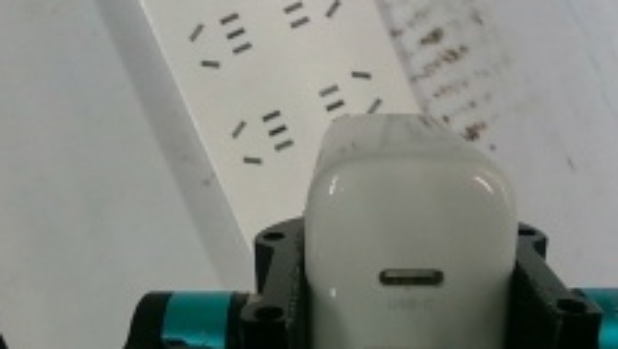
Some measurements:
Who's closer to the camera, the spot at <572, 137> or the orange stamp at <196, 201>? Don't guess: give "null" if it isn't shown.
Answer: null
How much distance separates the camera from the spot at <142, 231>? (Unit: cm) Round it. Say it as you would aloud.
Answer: twenty-eight centimetres
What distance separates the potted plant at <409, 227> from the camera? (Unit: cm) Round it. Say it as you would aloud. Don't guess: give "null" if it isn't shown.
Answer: null
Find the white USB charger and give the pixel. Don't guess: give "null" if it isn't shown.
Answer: <408, 319>
